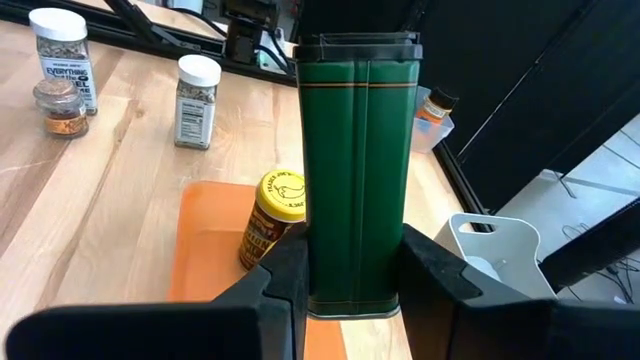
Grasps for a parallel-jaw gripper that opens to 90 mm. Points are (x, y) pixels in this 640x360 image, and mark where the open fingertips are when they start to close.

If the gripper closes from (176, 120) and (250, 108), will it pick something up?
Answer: No

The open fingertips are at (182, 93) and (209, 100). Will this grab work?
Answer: No

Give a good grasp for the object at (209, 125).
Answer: [[167, 82], [227, 96]]

